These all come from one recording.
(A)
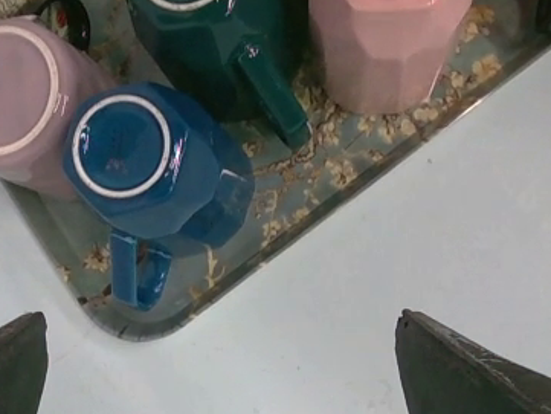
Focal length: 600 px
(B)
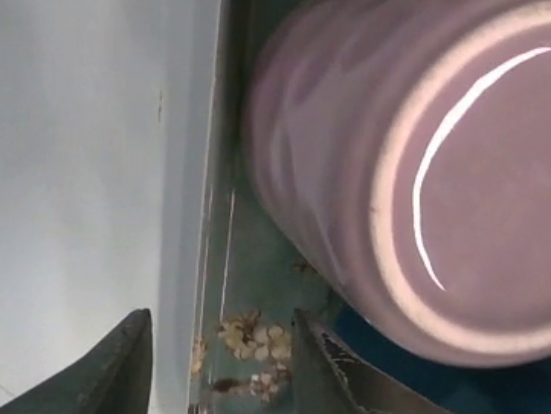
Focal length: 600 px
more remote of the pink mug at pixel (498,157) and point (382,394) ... the pink mug at pixel (498,157)
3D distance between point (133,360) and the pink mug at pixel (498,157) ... 8.1 centimetres
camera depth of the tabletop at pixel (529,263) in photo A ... 34.5 centimetres
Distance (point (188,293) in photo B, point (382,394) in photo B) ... 12.1 centimetres
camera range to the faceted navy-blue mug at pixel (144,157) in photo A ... 26.4 centimetres
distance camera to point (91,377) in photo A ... 36.7 centimetres
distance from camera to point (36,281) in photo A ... 38.2 centimetres
